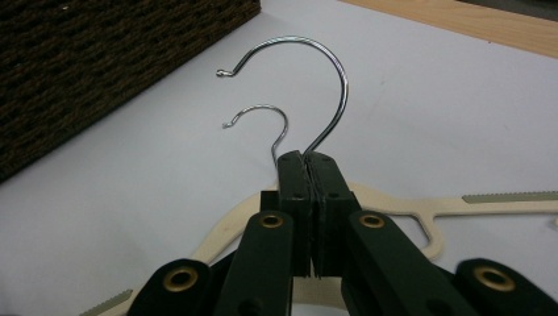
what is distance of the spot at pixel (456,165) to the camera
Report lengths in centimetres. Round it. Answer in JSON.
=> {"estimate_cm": 18}
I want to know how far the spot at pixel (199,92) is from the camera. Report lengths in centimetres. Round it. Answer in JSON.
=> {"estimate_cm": 26}
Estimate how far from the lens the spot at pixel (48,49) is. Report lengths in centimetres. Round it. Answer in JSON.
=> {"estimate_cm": 20}
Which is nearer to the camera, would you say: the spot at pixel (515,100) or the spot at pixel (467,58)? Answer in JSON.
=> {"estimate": "spot at pixel (515,100)"}
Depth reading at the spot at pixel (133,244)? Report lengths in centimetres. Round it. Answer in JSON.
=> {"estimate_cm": 18}
